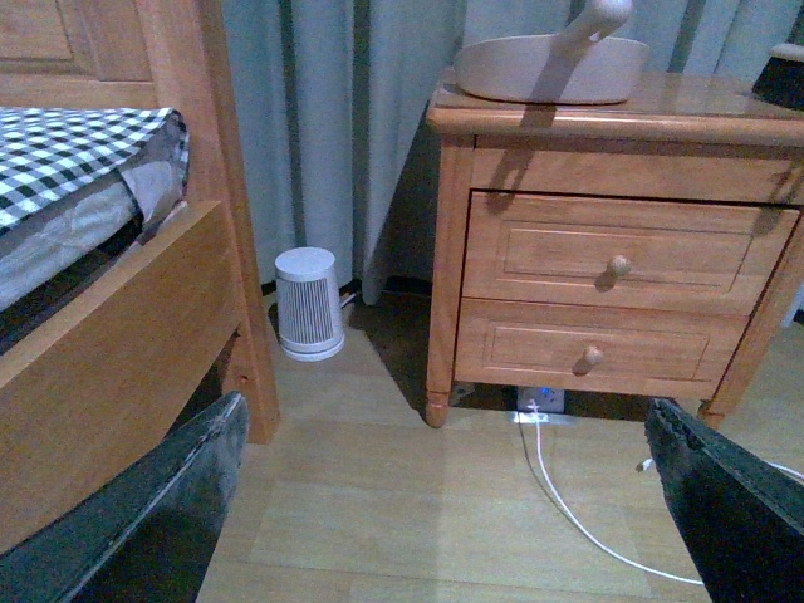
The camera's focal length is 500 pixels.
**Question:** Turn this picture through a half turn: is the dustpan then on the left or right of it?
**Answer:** left

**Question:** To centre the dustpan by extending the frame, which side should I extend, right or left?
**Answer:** right

